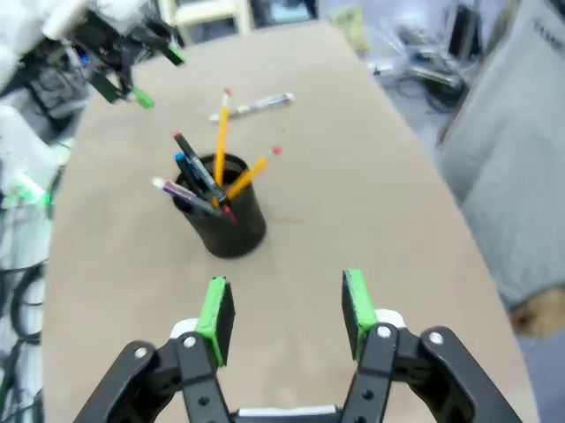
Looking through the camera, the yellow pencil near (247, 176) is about 11.5 in away.
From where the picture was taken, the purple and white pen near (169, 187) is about 11.4 in away.
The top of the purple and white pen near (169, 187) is 4.6 in above the table.
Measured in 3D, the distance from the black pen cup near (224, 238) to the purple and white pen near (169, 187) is 3.2 in.
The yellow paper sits 72.8 in from the camera.
